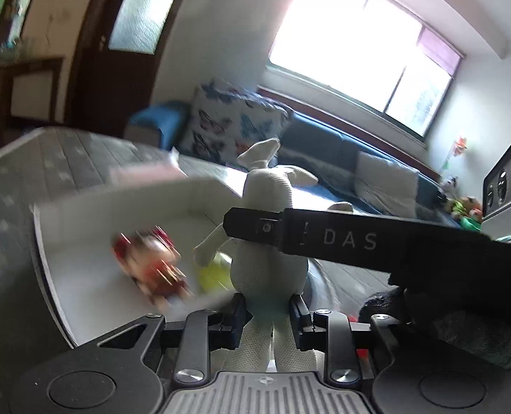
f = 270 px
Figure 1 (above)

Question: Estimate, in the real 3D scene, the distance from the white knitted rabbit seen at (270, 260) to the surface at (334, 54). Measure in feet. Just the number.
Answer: 8.8

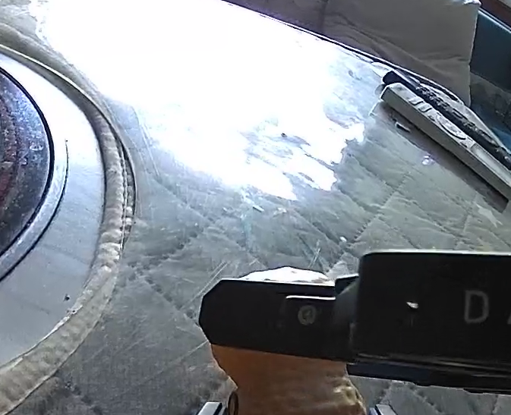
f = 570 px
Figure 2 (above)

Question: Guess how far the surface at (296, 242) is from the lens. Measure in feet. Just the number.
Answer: 0.9

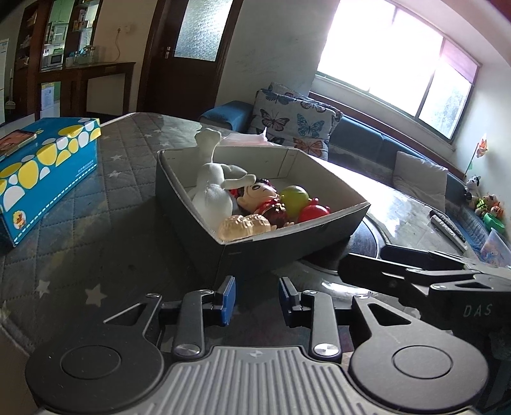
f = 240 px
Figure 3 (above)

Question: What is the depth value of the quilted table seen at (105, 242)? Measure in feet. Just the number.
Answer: 0.8

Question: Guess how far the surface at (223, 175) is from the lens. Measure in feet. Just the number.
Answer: 1.0

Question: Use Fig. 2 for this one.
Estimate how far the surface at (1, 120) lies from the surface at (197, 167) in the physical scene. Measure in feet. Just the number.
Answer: 0.3

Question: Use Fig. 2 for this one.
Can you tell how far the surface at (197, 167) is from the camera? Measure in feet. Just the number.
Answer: 0.9

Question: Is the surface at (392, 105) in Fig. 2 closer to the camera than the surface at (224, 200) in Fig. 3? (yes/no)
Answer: No

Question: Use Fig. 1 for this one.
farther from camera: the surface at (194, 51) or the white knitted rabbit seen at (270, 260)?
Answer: surface at (194, 51)

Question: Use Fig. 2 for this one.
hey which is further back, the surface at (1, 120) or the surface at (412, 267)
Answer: surface at (1, 120)

